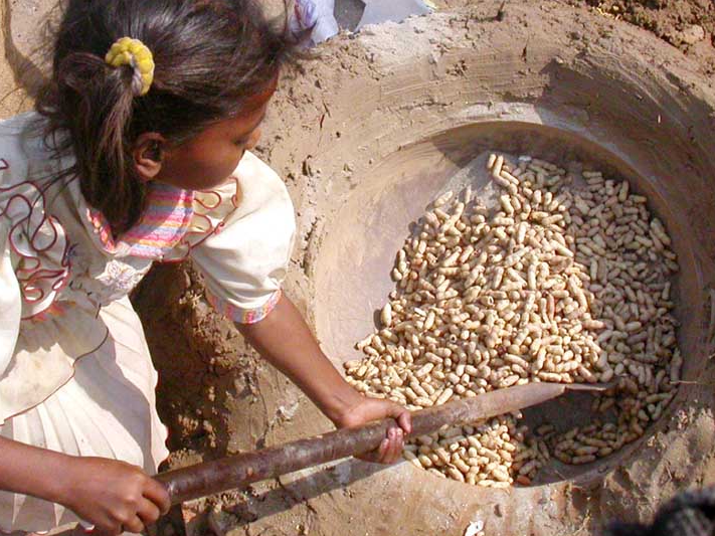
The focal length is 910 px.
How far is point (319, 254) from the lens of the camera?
2.51 meters

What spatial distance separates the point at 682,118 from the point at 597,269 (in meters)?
0.50

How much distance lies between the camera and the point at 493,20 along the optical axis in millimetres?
2722

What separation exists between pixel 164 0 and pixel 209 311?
1.01 metres

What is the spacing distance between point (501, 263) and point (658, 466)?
0.85 meters

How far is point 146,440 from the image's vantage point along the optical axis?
217 centimetres

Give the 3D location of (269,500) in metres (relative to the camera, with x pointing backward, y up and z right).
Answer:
(-2.15, -0.55, -0.21)

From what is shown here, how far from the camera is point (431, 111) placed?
2725 mm

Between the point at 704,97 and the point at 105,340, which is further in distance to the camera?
the point at 704,97

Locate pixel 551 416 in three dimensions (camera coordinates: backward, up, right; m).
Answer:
(-2.64, -0.43, 0.56)

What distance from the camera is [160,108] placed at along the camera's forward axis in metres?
1.46

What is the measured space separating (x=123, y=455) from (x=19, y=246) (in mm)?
705

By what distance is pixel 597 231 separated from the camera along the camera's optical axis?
2.75 meters

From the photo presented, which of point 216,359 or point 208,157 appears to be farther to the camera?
point 216,359

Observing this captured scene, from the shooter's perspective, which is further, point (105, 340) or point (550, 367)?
point (550, 367)

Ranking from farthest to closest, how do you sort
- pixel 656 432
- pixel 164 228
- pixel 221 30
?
pixel 656 432, pixel 164 228, pixel 221 30

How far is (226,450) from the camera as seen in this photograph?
2313mm

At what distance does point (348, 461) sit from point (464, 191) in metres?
1.07

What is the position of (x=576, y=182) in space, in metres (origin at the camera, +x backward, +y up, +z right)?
(-2.82, 0.27, 0.68)

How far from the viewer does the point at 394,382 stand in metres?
2.55

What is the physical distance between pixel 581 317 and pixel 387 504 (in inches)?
35.3

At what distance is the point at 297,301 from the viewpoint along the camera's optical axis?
2.29 metres

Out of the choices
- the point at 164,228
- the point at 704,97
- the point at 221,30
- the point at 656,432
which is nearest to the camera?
the point at 221,30
